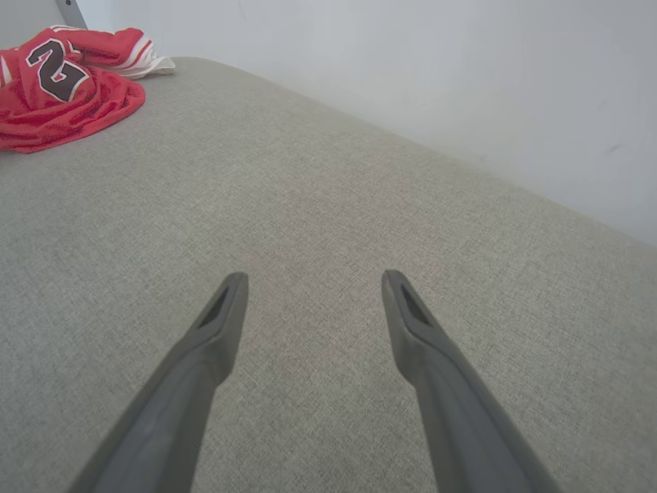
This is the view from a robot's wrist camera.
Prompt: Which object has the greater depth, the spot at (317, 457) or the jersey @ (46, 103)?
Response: The jersey @ (46, 103).

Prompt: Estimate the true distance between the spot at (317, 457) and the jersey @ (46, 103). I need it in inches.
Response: 16.2 in.

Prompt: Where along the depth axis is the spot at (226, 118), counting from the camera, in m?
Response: 0.344 m.

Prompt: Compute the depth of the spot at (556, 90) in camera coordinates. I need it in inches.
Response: 14.1 in.

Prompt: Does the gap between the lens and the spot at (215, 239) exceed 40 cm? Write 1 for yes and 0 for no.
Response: 0

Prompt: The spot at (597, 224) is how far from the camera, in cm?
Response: 26.6 cm.

